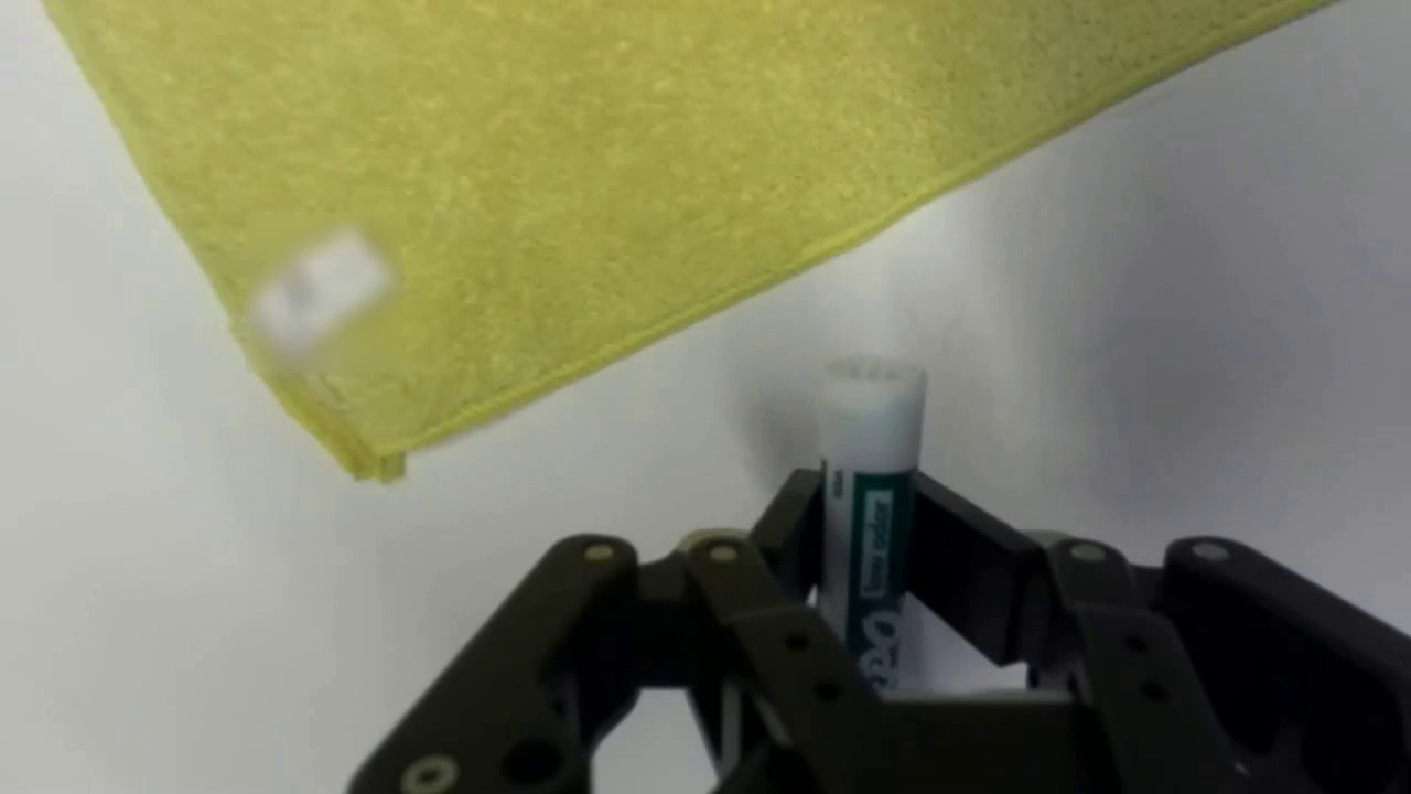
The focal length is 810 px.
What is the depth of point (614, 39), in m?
0.189
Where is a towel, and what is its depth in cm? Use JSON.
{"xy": [551, 200], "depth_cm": 19.6}
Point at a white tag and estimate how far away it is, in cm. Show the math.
Pixel: (320, 293)
Edges: (292, 258), (347, 326)
Size in the image = sqrt((347 - 292)^2 + (326 - 258)^2) = 87 px
Real size: about 2.2 cm
Distance = focal length * real size / size in the image = 810 * 2.2 / 87 = 20.5 cm
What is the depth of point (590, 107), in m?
0.192
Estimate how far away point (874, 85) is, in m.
0.194
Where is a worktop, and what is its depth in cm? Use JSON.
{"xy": [1103, 363], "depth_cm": 21.4}
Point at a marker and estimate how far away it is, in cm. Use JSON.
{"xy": [870, 524], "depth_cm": 15.2}
